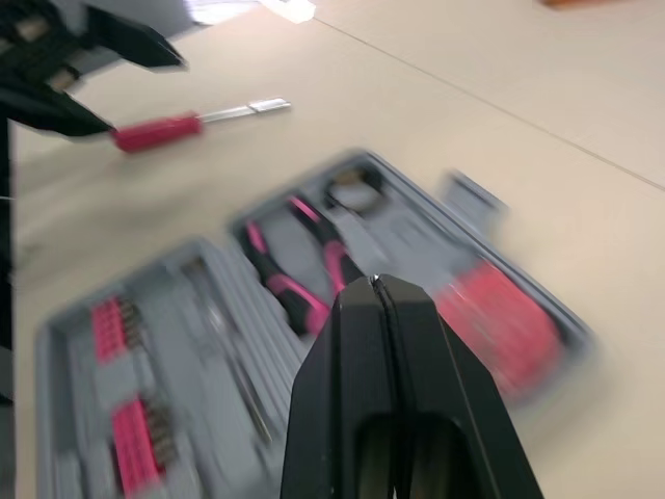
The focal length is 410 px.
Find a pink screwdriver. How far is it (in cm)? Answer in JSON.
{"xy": [157, 132], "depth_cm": 40.0}
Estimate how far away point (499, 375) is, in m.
0.171
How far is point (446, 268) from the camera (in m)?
0.222
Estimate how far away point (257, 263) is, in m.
0.254
